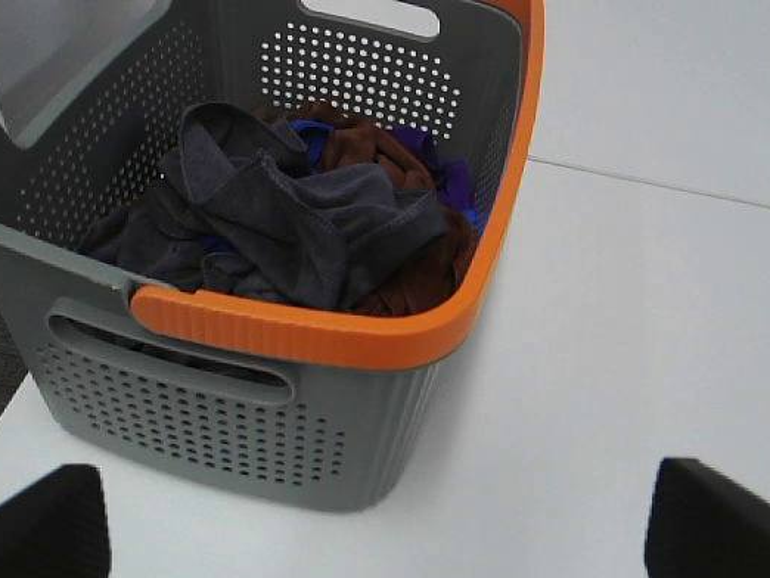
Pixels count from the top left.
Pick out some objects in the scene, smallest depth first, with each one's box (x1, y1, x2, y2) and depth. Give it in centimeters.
dark gray cloth: [80, 103, 448, 310], 45.5 cm
brown cloth: [257, 102, 476, 317], 48.5 cm
purple cloth: [389, 128, 478, 227], 62.2 cm

